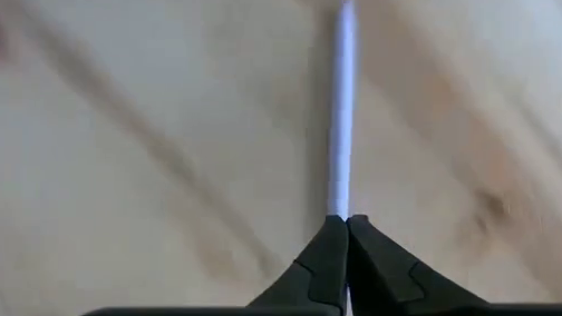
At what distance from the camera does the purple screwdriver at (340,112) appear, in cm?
roughly 15 centimeters
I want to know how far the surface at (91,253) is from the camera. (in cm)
roughly 16 centimeters
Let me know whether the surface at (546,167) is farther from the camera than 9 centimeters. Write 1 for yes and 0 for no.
1
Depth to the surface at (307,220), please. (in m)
roughly 0.16 meters
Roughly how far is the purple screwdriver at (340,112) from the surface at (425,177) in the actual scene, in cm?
roughly 5 centimeters
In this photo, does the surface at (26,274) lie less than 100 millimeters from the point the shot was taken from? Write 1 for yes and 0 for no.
0
